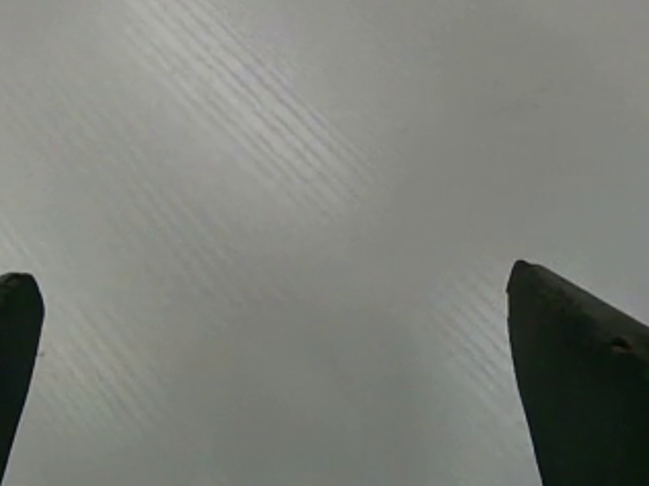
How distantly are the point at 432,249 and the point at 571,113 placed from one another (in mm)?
75

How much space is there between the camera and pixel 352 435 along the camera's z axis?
11.76 inches

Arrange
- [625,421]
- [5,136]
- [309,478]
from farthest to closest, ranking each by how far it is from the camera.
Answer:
[5,136] > [309,478] > [625,421]

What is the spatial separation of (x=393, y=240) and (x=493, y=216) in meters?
0.039

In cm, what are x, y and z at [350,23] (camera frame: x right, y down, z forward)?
(1.0, -8.8, 32.0)

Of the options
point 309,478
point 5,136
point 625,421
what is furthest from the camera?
point 5,136

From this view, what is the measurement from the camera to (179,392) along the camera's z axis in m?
0.305

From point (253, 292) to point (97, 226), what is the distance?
2.65 inches

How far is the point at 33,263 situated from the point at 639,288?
229 mm

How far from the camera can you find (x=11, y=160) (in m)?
0.323

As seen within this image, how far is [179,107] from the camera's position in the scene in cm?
32.0

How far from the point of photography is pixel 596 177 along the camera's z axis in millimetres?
305

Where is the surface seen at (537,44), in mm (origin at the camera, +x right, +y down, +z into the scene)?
(83, -78, 313)

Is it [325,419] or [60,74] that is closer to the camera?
[325,419]

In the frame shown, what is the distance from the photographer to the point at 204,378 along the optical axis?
30.5 centimetres

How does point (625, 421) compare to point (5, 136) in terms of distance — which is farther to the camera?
point (5, 136)

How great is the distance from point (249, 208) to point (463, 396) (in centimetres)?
10.5

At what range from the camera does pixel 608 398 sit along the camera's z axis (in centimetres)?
10.2

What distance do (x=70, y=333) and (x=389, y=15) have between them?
17.6 centimetres

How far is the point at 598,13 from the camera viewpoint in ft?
1.028

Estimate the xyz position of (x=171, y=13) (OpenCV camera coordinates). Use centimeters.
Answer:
(-6.3, -9.5, 32.6)

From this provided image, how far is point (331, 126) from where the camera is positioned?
315 millimetres
